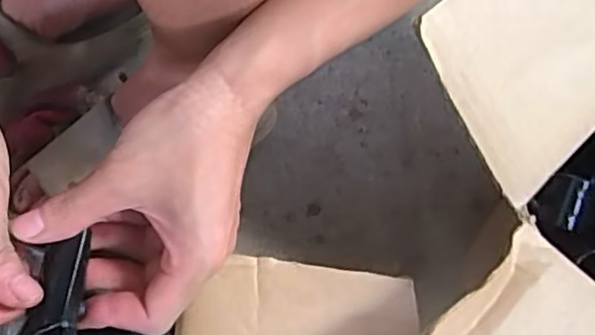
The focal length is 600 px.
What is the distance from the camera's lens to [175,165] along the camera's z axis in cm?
29.0

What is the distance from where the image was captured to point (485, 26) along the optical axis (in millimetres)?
387

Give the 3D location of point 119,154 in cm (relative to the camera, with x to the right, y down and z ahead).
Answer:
(-8.8, -0.6, 28.9)

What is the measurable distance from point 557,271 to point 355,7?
193mm

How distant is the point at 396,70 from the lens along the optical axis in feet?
2.030

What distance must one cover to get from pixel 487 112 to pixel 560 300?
109 millimetres

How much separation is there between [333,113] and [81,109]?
236mm

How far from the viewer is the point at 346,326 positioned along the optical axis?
37.2cm

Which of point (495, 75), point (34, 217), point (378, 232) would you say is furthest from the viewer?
point (378, 232)

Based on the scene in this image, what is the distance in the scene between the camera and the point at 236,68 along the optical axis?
0.297 m

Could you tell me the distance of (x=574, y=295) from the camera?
1.257ft

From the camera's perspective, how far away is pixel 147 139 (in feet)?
0.948

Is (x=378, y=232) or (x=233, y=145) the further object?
(x=378, y=232)

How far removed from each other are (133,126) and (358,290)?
0.563 feet

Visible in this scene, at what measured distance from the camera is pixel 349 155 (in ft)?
1.868

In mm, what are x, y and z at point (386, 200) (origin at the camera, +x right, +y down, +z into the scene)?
(73, 26, 560)

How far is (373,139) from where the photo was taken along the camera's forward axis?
57.9cm

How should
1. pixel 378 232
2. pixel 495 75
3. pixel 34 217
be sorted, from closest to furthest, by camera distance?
pixel 34 217 < pixel 495 75 < pixel 378 232

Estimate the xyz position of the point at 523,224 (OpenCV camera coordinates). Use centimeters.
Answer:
(13.2, 3.1, 41.0)

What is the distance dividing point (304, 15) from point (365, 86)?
30.3 cm

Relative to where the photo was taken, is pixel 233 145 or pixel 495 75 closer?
pixel 233 145

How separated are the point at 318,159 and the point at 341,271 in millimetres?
195
